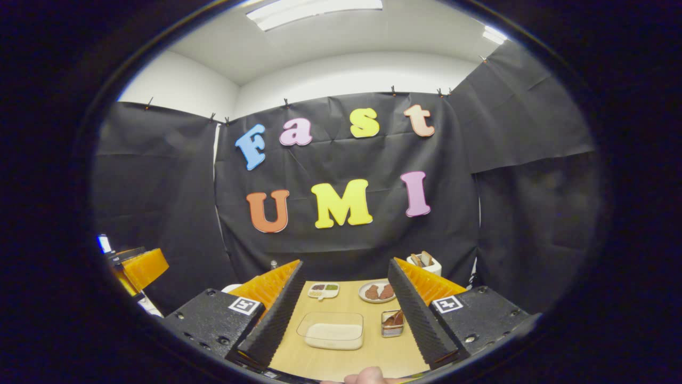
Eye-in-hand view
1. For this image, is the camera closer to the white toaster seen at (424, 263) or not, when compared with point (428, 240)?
Yes
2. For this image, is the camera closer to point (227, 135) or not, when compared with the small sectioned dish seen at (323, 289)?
No
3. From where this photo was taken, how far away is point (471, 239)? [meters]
About 0.918 m
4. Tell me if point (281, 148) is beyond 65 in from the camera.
No
